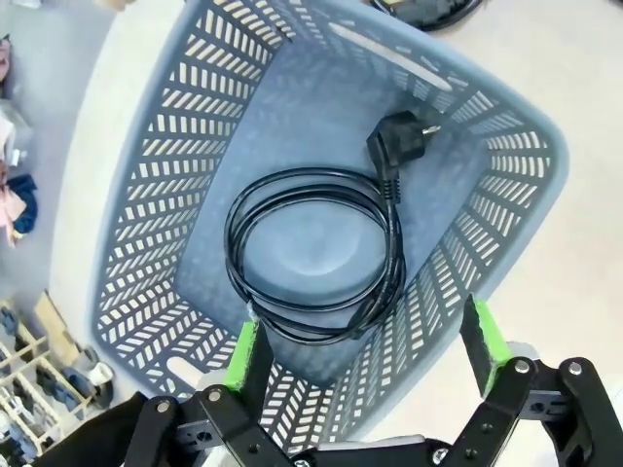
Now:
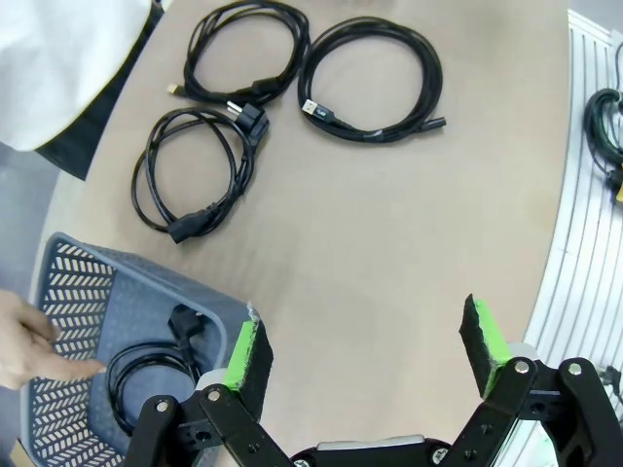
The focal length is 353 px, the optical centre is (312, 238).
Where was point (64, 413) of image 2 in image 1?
[149, 270]
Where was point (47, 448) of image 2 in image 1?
[116, 326]
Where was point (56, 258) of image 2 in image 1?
[208, 11]
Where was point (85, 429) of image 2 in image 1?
[169, 292]
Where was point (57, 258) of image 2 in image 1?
[209, 12]
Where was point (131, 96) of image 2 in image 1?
out of view
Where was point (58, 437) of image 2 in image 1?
[134, 307]
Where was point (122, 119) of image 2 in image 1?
out of view
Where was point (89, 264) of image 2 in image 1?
[244, 37]
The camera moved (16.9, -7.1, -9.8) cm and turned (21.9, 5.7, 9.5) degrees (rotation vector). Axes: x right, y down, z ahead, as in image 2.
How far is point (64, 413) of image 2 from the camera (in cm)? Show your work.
Same point in image 1: (149, 270)
Lens distortion: too large to triangulate
Depth: about 34.7 cm
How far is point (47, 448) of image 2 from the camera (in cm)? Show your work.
Same point in image 1: (116, 326)
Lens distortion: too large to triangulate
Depth: about 30.3 cm
